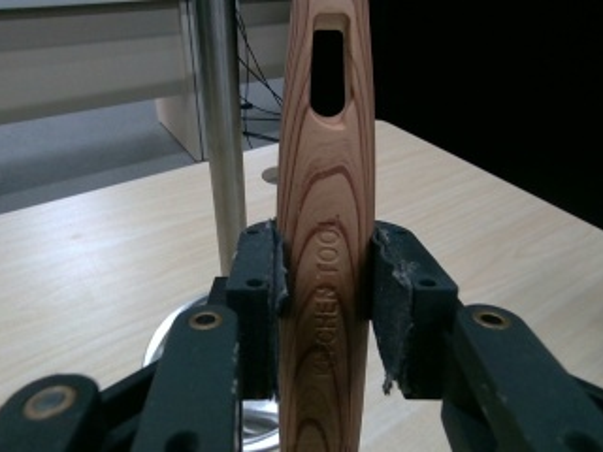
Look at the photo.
Check whether pixel <247, 153> lies at a greater depth than pixel <342, 332>.
=> Yes
Along the viewing direction, how far away is pixel <311, 432>? Reply in plain English.
=> About 11.1 cm.
How far does the camera sit from pixel <293, 275>? Reply in plain English.
=> Close to 10.0 cm.
What's farther from the viewpoint: pixel <32, 236> or pixel <66, 91>? Reply in plain English.
=> Pixel <66, 91>.
What's the camera depth reading for pixel <12, 106>? Reply in plain English.
=> I'd say 133.1 cm.
Please determine how far apart pixel <293, 275> and pixel <247, 153> are. Reply in plain English.
=> Estimated: 50.1 cm.
